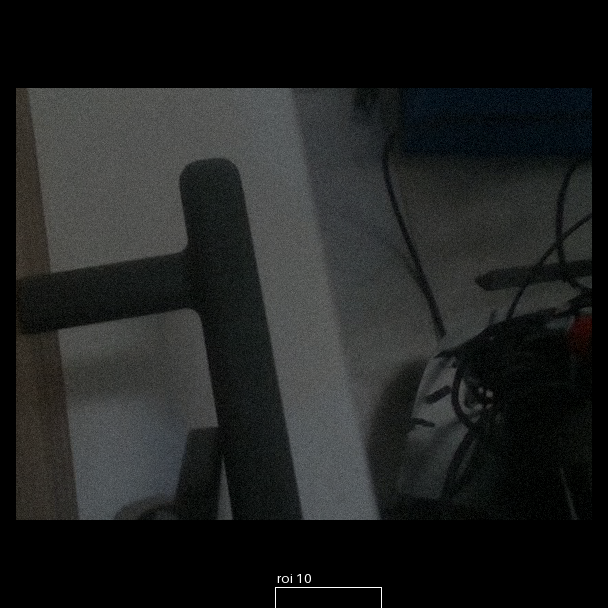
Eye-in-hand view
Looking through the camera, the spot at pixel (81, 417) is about 25 cm away.
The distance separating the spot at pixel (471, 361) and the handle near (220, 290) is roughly 53 cm.
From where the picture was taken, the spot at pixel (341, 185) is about 88 cm away.
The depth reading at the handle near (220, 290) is 17 cm.
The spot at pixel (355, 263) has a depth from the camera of 86 cm.
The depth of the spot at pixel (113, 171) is 28 cm.
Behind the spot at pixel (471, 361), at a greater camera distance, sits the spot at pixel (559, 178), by 23 cm.
